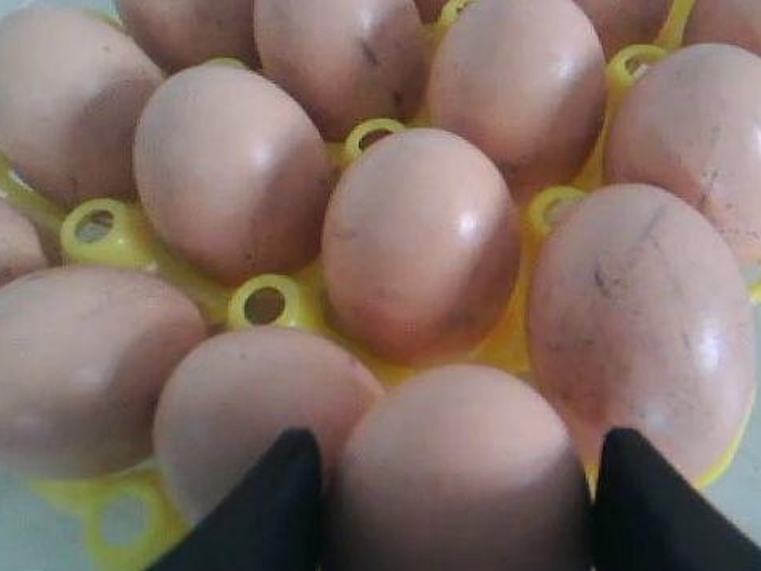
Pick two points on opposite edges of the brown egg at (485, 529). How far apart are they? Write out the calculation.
True span ≈ 2.9 cm
Edges: (327, 529), (588, 529)
Apparent span = 588 - 327 = 261 px
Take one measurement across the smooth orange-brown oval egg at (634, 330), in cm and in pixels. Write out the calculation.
True span ≈ 4.1 cm
Edges: (526, 324), (752, 337)
Apparent span = √((752 - 526)² + (337 - 324)²) = 226 px
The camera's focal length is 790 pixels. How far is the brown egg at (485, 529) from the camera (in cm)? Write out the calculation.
Depth = focal length × true span / apparent span = 790 × 2.9 / 261 = 8.8 cm
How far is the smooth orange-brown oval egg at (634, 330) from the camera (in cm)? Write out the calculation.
Depth = focal length × true span / apparent span = 790 × 4.1 / 226 = 14.3 cm
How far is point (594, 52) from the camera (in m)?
0.183
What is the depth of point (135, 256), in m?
0.184
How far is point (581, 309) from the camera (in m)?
0.140
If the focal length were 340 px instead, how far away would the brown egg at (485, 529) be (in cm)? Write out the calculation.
Depth = focal length × true span / apparent span = 340 × 2.9 / 261 = 3.8 cm
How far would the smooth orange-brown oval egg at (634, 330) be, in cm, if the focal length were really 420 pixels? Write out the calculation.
Depth = focal length × true span / apparent span = 420 × 4.1 / 226 = 7.6 cm
